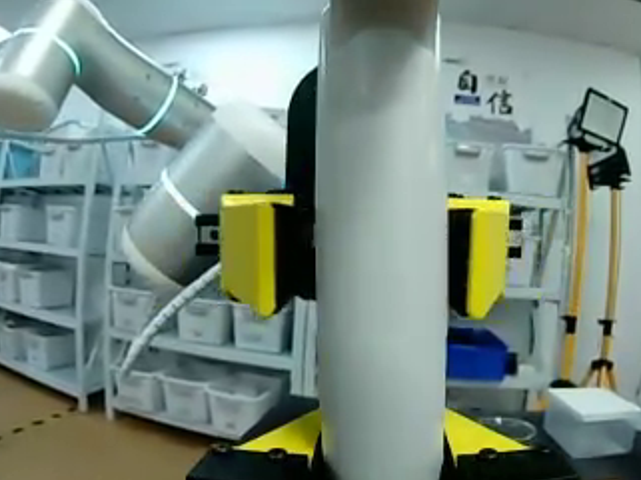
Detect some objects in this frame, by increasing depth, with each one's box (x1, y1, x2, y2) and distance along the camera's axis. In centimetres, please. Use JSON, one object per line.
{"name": "blue plastic bin", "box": [445, 326, 509, 382], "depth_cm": 175.1}
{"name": "white storage bin", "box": [208, 374, 282, 438], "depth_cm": 181.9}
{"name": "white storage bin", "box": [507, 236, 539, 288], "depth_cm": 183.6}
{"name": "white storage bin", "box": [501, 144, 563, 198], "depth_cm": 183.8}
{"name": "white storage bin", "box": [160, 360, 228, 424], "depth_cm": 185.8}
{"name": "white storage bin", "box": [116, 370, 164, 414], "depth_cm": 189.2}
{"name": "white storage bin", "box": [445, 142, 493, 196], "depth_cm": 189.5}
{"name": "white storage bin", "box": [110, 288, 158, 332], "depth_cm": 190.9}
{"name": "white storage bin", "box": [178, 298, 232, 346], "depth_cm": 194.6}
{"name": "white storage bin", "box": [232, 304, 292, 354], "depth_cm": 195.7}
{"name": "white storage bin", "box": [44, 204, 80, 248], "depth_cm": 197.3}
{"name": "white storage bin", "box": [126, 140, 174, 186], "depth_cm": 198.0}
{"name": "white storage bin", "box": [18, 266, 76, 308], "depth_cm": 204.6}
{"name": "white storage bin", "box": [24, 326, 76, 370], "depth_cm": 204.9}

